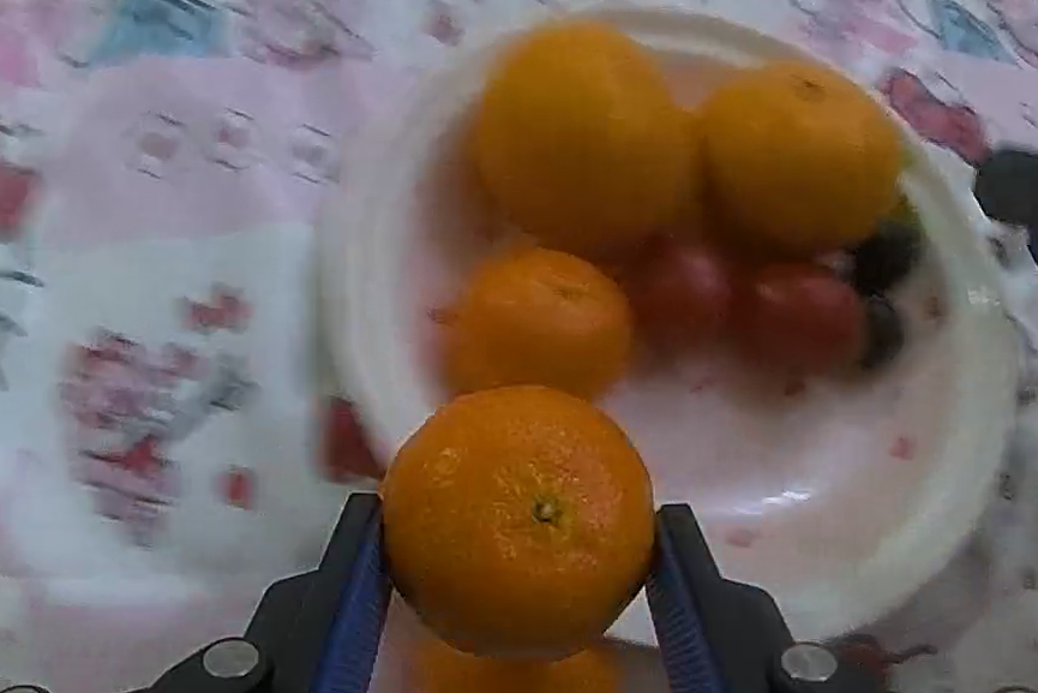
<question>If the robot turns its camera a little to the left, does the white plate @ 931,524 move toward the middle of the view?</question>
<answer>no</answer>
<question>Would the part of the white plate @ 931,524 be in the half of this photo touching the neighbouring image if the neighbour went on the left?</question>
<answer>no</answer>
